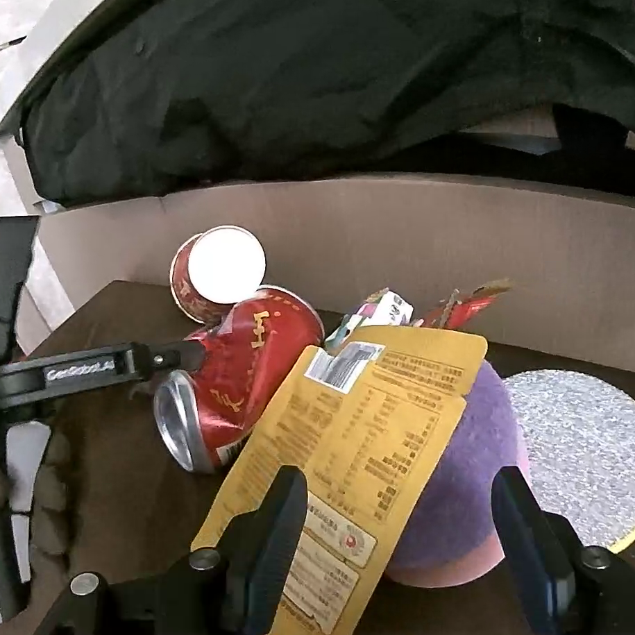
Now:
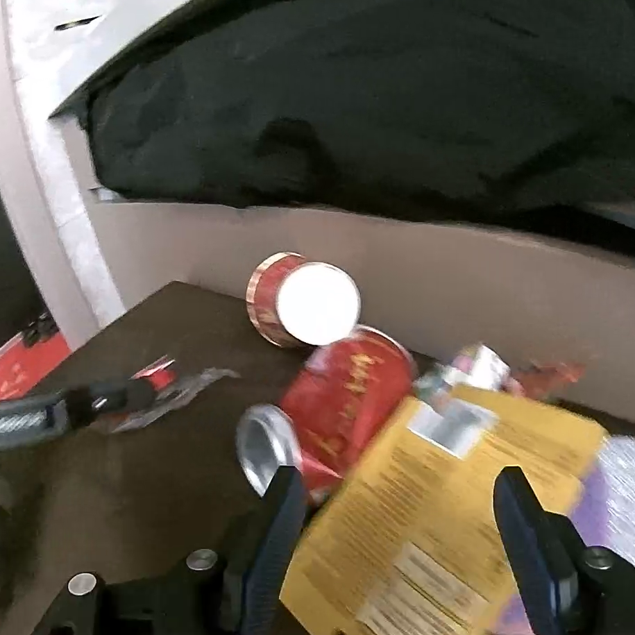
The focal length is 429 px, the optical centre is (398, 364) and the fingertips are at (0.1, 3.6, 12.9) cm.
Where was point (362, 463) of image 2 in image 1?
[263, 416]
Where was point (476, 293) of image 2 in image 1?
[379, 240]
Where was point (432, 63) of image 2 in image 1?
[303, 22]
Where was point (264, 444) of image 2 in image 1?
[172, 408]
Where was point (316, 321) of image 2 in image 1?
[222, 287]
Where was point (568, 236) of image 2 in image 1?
[464, 171]
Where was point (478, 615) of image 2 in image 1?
[367, 555]
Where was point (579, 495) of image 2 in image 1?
[463, 412]
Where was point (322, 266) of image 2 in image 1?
[228, 229]
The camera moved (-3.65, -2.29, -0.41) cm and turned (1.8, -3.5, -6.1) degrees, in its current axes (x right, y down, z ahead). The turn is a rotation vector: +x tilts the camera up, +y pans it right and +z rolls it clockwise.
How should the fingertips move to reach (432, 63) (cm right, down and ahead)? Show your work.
Match in image 1: (303, 22)
Lens distortion: too large to triangulate
Depth by eye ≈ 17.3 cm
Right of the camera ≈ 1.7 cm
Down from the camera ≈ -14.8 cm
Offset = (right, down, depth) - fingertips = (1.7, -14.8, 17.3) - (0.1, 3.6, 12.9) = (1.6, -18.4, 4.4) cm
Between the fingers? no
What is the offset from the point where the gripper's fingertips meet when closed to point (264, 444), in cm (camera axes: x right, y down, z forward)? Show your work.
Match in image 1: (172, 408)
Lens distortion: too large to triangulate
Depth by eye ≈ 20.0 cm
Right of the camera ≈ -6.6 cm
Down from the camera ≈ 3.9 cm
Offset = (right, down, depth) - fingertips = (-6.6, 3.9, 20.0) - (0.1, 3.6, 12.9) = (-6.7, 0.3, 7.1) cm
Between the fingers? no
